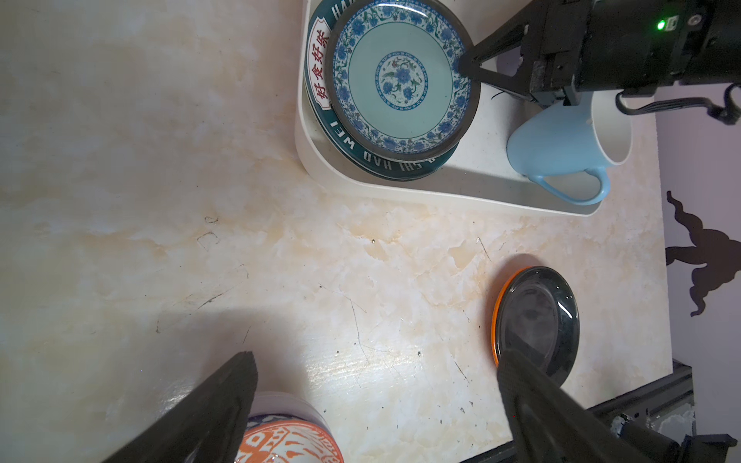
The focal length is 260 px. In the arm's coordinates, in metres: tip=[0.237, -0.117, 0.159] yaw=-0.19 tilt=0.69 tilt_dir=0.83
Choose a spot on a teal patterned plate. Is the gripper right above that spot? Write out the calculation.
Teal patterned plate: at (405, 103)
Going straight down, the gripper lands at: (302, 302)
Offset right in the image: about 0.088 m
Offset up in the image: about 0.176 m
Image right, in the arm's axes = (cos(yaw), sin(yaw)) = (cos(-0.19), sin(-0.19)) = (0.982, -0.189)
Image up, in the arm's axes = (-sin(yaw), cos(yaw)) = (0.189, 0.982)
Move = offset right * image right + offset up * image up = 0.088 * (0.982, -0.189) + 0.176 * (0.189, 0.982) = (0.120, 0.156) m
Goal = tip + move = (0.237, -0.117) + (0.120, 0.156) = (0.357, 0.039) m
Length of the move = sqrt(0.120^2 + 0.156^2) = 0.197 m
Lined up (within 0.02 m)? 0.197 >= 0.02, so no
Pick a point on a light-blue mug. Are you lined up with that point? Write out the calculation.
Light-blue mug: at (572, 139)
Going straight down, the gripper lands at: (302, 302)
Offset right in the image: about 0.259 m
Offset up in the image: about 0.151 m
Image right, in the arm's axes = (cos(yaw), sin(yaw)) = (cos(-0.19), sin(-0.19)) = (0.982, -0.189)
Image up, in the arm's axes = (-sin(yaw), cos(yaw)) = (0.189, 0.982)
Move = offset right * image right + offset up * image up = 0.259 * (0.982, -0.189) + 0.151 * (0.189, 0.982) = (0.283, 0.099) m
Goal = tip + move = (0.237, -0.117) + (0.283, 0.099) = (0.520, -0.018) m
Length of the move = sqrt(0.283^2 + 0.099^2) = 0.300 m
Lined up (within 0.02 m)? 0.300 >= 0.02, so no
